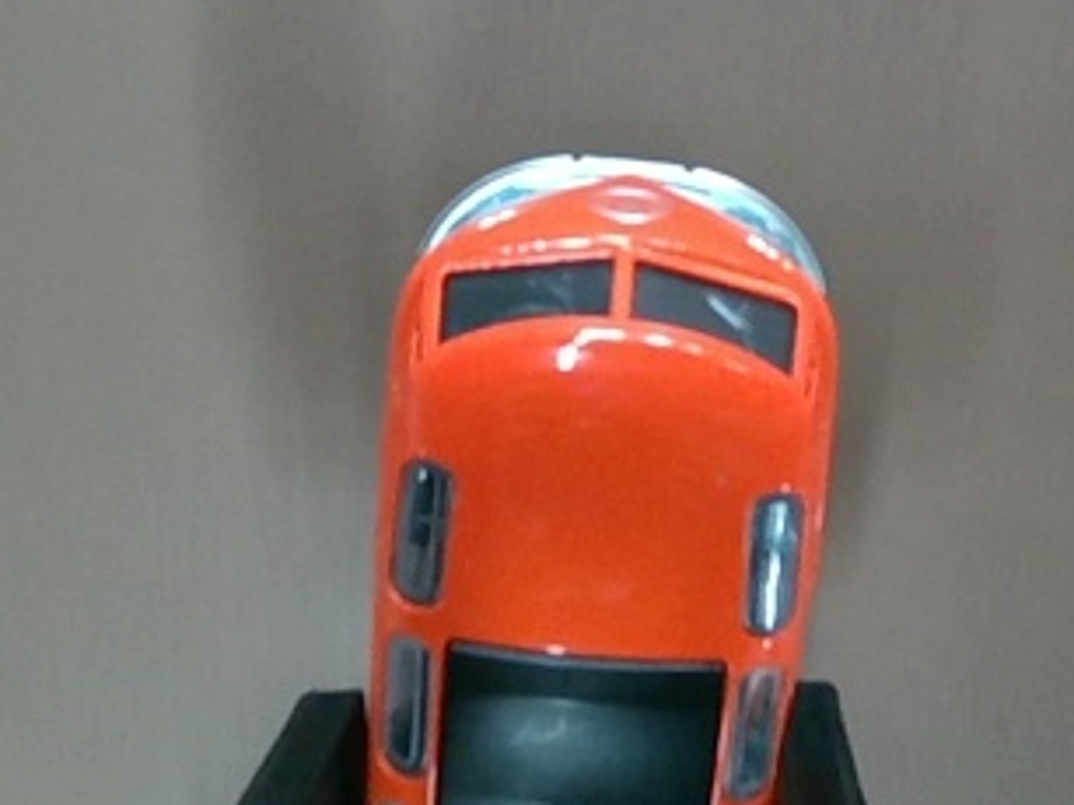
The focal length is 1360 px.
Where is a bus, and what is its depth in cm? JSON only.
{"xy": [617, 337], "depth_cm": 13.0}
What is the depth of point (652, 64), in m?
0.169
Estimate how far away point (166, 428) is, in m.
0.175
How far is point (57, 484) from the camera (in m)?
0.176
